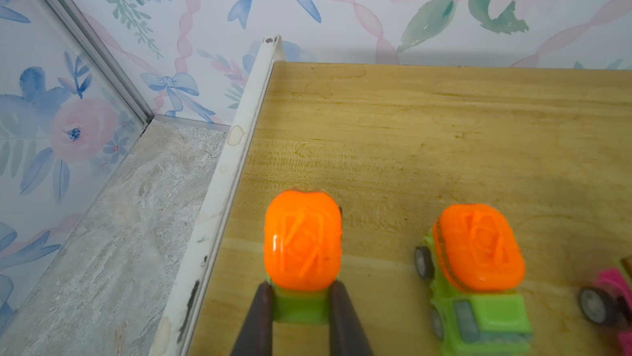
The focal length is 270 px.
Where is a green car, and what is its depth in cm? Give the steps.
Location: (480, 322)
Endpoints: (431, 289), (521, 278)
Span in pixels = sqrt((521 - 431)**2 + (289 - 278)**2) = 91 px
Actual span ~ 3.3 cm
Depth = focal length * actual span / span in pixels = 270 * 3.3 / 91 = 9.8 cm
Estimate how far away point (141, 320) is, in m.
0.432
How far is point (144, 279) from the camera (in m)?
0.467
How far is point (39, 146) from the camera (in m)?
0.508
